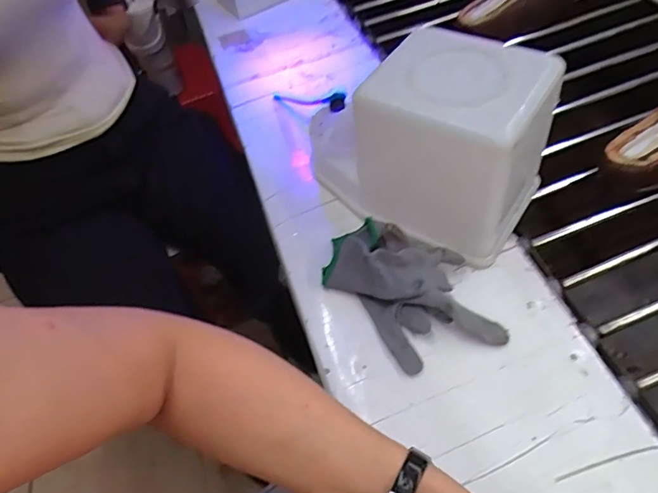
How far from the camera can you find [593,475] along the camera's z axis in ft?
1.271

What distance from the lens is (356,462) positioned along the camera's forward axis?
280 mm

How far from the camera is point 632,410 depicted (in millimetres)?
413

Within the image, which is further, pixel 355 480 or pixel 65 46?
pixel 65 46

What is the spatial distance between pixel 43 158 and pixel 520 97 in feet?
1.948

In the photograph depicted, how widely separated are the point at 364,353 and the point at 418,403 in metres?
0.066

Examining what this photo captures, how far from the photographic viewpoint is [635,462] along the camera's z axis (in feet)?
1.277

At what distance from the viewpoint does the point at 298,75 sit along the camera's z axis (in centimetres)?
77.7

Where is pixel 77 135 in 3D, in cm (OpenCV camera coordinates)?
(-34.2, -15.0, 68.5)

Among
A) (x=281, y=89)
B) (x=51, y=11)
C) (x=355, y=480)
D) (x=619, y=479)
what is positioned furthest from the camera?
(x=281, y=89)

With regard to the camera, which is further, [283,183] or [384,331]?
[283,183]

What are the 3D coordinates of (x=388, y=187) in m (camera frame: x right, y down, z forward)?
(0.065, -0.064, 0.553)

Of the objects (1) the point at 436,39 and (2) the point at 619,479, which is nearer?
(2) the point at 619,479

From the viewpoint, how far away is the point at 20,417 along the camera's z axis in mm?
181

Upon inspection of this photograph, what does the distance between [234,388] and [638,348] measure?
0.573 metres

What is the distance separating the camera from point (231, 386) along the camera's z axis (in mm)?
303

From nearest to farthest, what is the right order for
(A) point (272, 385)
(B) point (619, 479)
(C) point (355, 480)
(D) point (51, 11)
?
(C) point (355, 480) → (A) point (272, 385) → (B) point (619, 479) → (D) point (51, 11)

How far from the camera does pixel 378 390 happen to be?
44.2cm

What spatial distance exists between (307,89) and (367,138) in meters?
0.308

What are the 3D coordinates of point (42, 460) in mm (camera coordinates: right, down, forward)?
(-118, 88, 207)

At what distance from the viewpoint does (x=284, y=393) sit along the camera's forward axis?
1.009 ft

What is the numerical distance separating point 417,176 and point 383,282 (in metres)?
0.134

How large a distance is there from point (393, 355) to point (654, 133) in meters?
0.408
